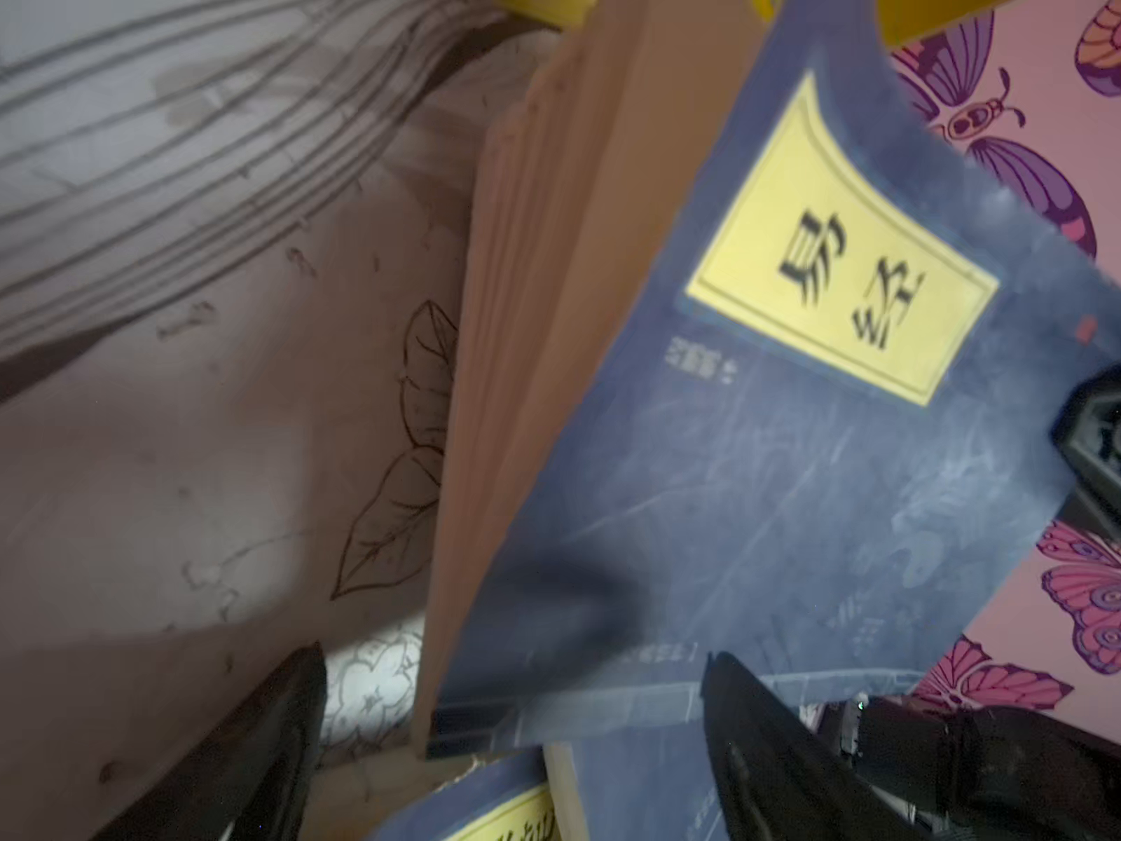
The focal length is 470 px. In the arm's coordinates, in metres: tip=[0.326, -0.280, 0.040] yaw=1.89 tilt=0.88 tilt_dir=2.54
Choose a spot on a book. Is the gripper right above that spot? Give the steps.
Book: at (782, 337)
Going straight down, the gripper lands at: (506, 683)
Offset right in the picture ~ 0.028 m
Offset up in the picture ~ 0.062 m
Picture right, in the arm's axes = (cos(yaw), sin(yaw)) = (cos(1.89), sin(1.89)) = (-0.314, 0.949)
Picture up, in the arm's axes = (-sin(yaw), cos(yaw)) = (-0.949, -0.314)
Move = offset right * picture right + offset up * picture up = 0.028 * (-0.314, 0.949) + 0.062 * (-0.949, -0.314) = (-0.068, 0.007) m
New position = tip + move = (0.326, -0.280) + (-0.068, 0.007) = (0.258, -0.273) m
Distance to move = sqrt((-0.068)**2 + 0.007**2) = 0.068 m
Lined up (within 0.02 m)? 0.068 >= 0.02, so no
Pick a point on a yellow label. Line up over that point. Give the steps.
Yellow label: at (820, 267)
Going straight down, the gripper lands at: (506, 683)
Offset right in the picture ~ 0.030 m
Offset up in the picture ~ 0.073 m
Picture right, in the arm's axes = (cos(yaw), sin(yaw)) = (cos(1.89), sin(1.89)) = (-0.314, 0.949)
Picture up, in the arm's axes = (-sin(yaw), cos(yaw)) = (-0.949, -0.314)
Move = offset right * picture right + offset up * picture up = 0.030 * (-0.314, 0.949) + 0.073 * (-0.949, -0.314) = (-0.079, 0.006) m
New position = tip + move = (0.326, -0.280) + (-0.079, 0.006) = (0.247, -0.274) m
Distance to move = sqrt((-0.079)**2 + 0.006**2) = 0.079 m
Lined up before the move (within 0.02 m)? 0.079 >= 0.02, so no
